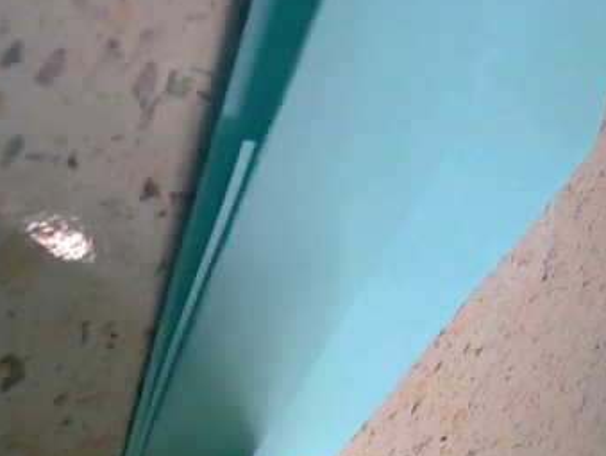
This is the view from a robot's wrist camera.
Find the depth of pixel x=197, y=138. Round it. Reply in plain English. The distance from the camera to pixel x=197, y=138 is 7cm.
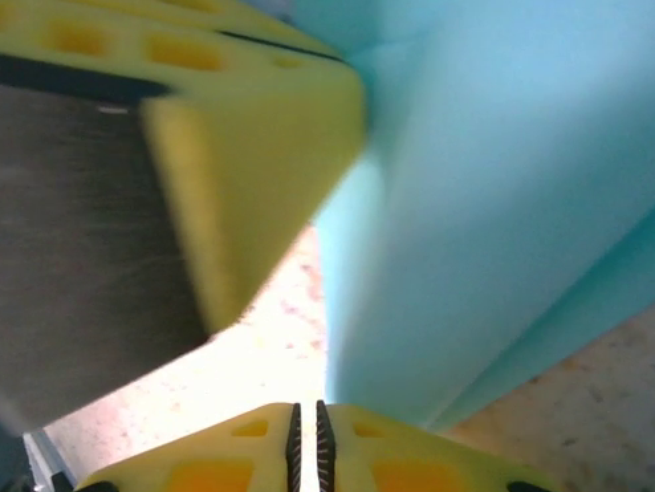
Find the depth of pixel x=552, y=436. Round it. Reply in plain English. The distance from the camera to pixel x=552, y=436 is 7cm.
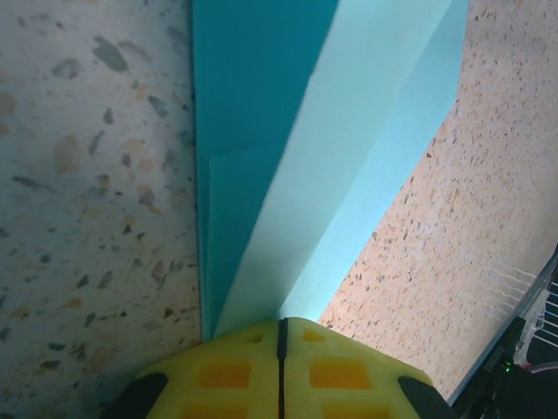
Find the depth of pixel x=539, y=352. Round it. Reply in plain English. The distance from the camera to pixel x=539, y=352 is 61cm.
